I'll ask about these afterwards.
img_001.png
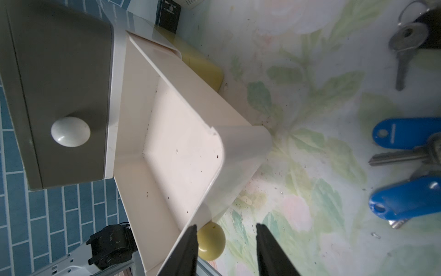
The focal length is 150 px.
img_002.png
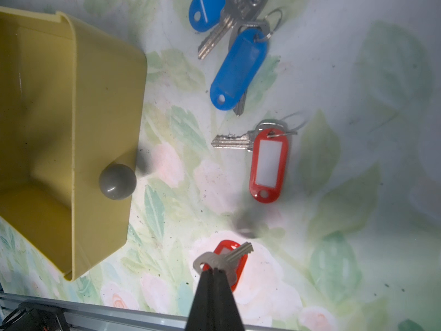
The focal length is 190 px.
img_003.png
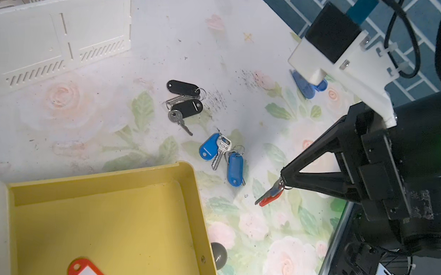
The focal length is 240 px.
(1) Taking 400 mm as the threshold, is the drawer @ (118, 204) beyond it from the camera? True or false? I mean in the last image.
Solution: false
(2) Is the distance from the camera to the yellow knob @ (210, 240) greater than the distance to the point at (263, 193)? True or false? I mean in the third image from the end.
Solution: false
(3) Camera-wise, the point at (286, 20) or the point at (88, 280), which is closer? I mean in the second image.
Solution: point at (286, 20)
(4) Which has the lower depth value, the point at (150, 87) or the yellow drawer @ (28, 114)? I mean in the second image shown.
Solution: point at (150, 87)
